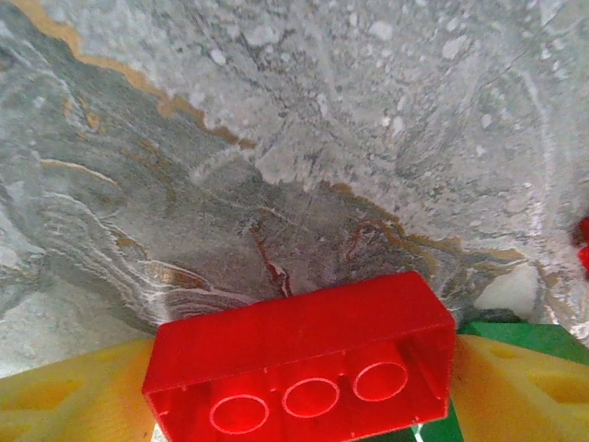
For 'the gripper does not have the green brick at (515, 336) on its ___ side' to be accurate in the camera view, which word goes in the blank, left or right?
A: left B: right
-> A
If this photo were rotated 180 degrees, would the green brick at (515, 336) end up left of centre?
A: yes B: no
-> A
